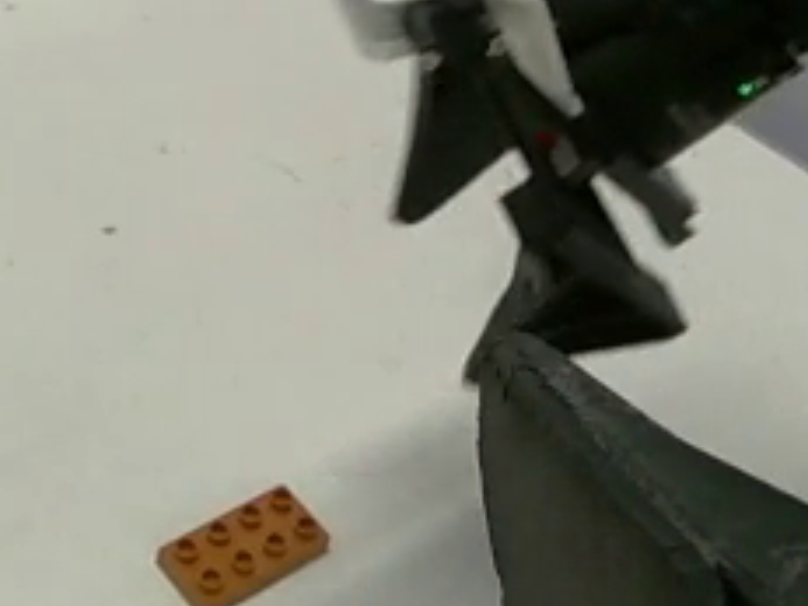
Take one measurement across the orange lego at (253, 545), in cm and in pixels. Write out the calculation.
Physical size ≈ 6.2 cm
Edges: (176, 588), (308, 515)
Size in pixels = √((308 - 176)² + (588 - 515)²) = 151 px
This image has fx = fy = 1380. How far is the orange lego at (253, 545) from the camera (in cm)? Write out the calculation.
Distance from the camera = focal length × physical size / size in pixels = 1380 × 6.2 / 151 = 56.7 cm
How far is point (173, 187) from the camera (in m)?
0.721
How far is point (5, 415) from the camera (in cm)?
58.8
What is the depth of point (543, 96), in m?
0.405
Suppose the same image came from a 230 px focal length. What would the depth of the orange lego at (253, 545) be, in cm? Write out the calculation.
Distance from the camera = focal length × physical size / size in pixels = 230 × 6.2 / 151 = 9.4 cm
